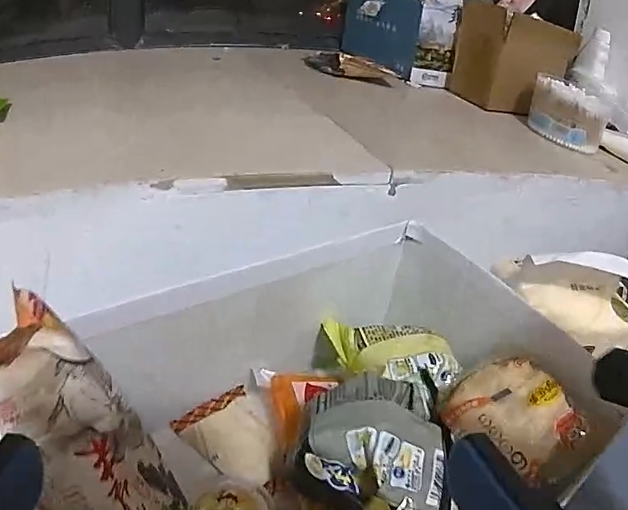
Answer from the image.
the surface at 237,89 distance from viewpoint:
55.6 cm
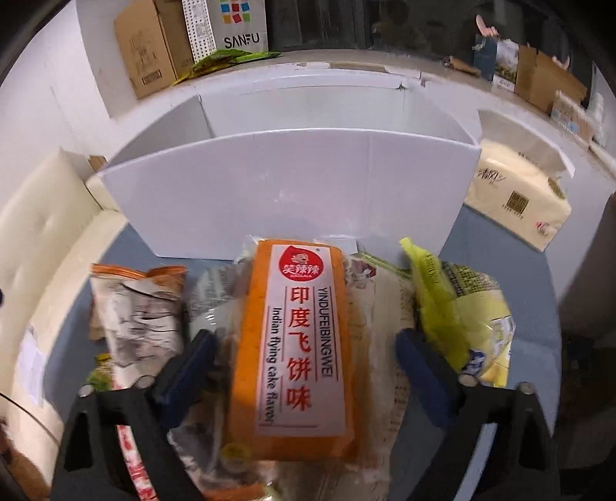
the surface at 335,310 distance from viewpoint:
11.5 cm
